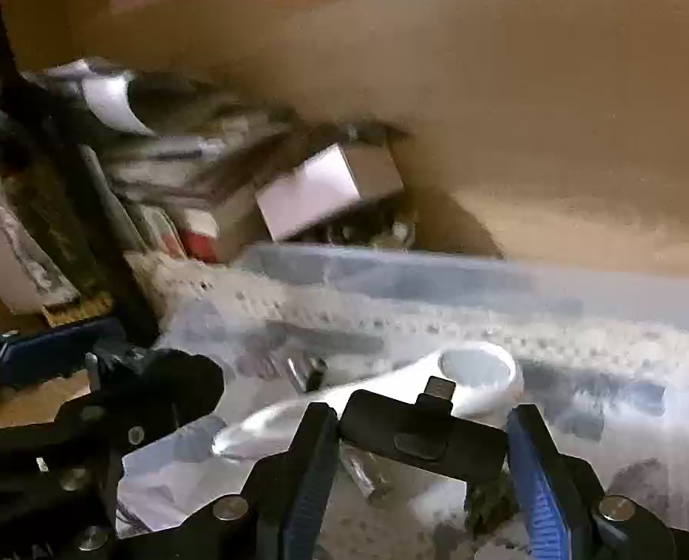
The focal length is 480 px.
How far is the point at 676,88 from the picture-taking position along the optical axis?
0.686ft

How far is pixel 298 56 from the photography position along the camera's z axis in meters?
0.32

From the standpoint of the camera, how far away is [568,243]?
301 mm

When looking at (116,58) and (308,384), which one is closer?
(308,384)

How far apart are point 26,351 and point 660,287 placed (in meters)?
0.26

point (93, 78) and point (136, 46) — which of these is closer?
point (93, 78)

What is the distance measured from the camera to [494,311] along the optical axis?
0.25m

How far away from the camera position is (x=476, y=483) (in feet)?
0.36

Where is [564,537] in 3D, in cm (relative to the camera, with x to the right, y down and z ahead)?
(3.4, 4.1, 6.2)

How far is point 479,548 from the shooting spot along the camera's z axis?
0.17 meters

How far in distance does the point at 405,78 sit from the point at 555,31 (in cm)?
10.2

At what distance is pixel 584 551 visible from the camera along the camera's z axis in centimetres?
5.8

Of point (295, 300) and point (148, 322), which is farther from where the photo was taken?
point (148, 322)

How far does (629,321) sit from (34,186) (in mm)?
352

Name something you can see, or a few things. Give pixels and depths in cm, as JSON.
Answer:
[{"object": "USB plug", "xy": [417, 432], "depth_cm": 11.5}]

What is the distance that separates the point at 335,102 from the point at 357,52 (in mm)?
42

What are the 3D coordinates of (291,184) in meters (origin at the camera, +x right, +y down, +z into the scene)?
(-0.034, -0.059, 0.291)

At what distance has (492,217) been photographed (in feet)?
1.05
